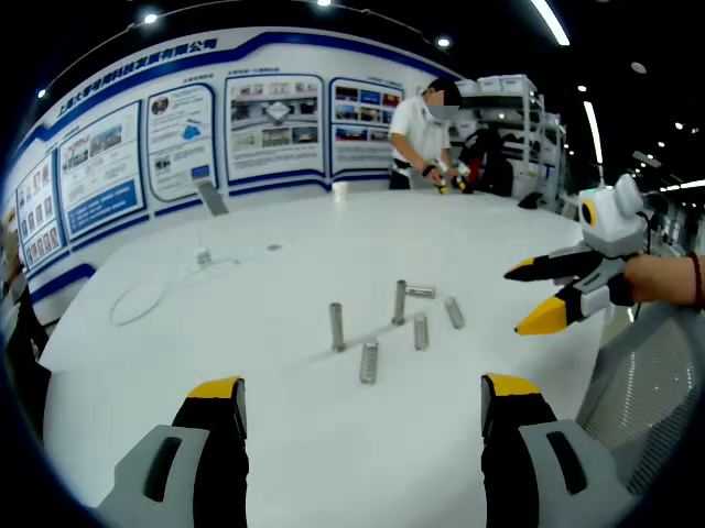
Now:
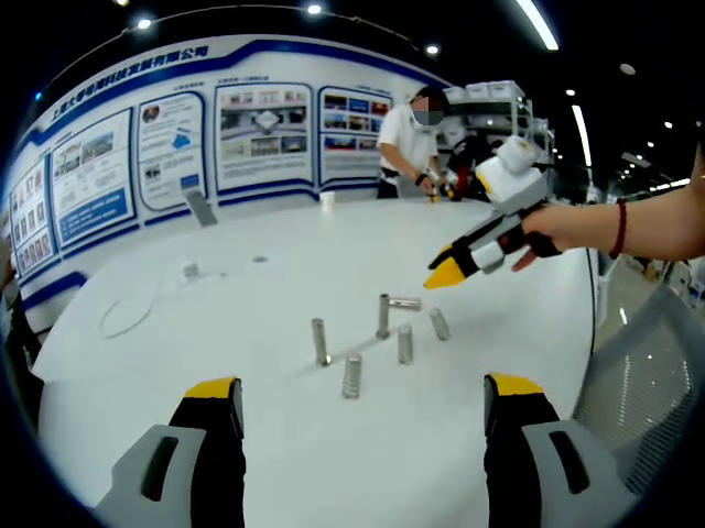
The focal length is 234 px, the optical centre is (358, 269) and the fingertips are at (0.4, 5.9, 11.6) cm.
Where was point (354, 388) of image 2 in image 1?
[370, 374]
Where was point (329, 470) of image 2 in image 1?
[344, 456]
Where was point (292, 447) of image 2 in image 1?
[306, 433]
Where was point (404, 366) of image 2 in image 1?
[420, 353]
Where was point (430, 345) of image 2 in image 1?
[444, 333]
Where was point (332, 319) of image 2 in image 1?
[348, 303]
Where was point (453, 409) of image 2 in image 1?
[464, 394]
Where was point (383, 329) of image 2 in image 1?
[399, 316]
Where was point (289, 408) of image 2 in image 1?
[304, 394]
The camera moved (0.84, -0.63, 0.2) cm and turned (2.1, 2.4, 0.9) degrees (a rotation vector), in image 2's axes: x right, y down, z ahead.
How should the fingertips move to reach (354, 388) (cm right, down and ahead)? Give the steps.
Match in image 1: (370, 374)
Lens distortion: small
Without the rotation = (370, 374) rotated by (-2.1, -2.4, -0.9) degrees = (362, 384)
Shift in x = 362 - 354 = 8 px, too small to triangulate
Depth by eye ≈ 21.0 cm
Right of the camera ≈ -0.4 cm
Down from the camera ≈ 11.7 cm
Offset = (right, down, depth) - fingertips = (-0.4, 11.7, 21.0) - (0.4, 5.9, 11.6) = (-0.8, 5.8, 9.4) cm
Is that point where the fingertips would close? no
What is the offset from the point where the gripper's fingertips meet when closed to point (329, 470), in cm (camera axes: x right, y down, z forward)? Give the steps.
Match in image 1: (344, 456)
Lens distortion: too large to triangulate
Depth by eye ≈ 13.1 cm
Right of the camera ≈ -2.3 cm
Down from the camera ≈ 15.6 cm
Offset = (right, down, depth) - fingertips = (-2.3, 15.6, 13.1) - (0.4, 5.9, 11.6) = (-2.7, 9.7, 1.5) cm
Is that point where the fingertips would close? no
